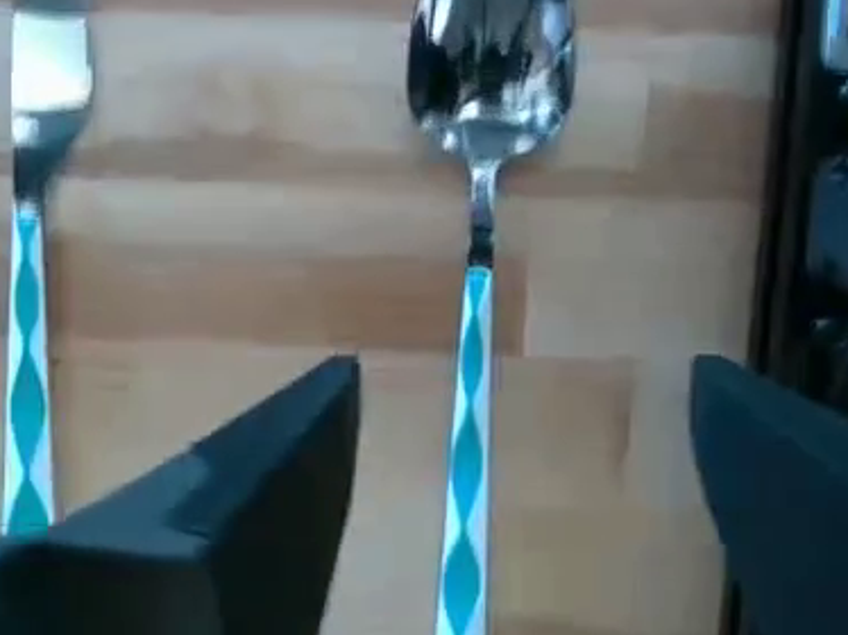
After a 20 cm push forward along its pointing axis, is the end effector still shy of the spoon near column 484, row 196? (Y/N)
N
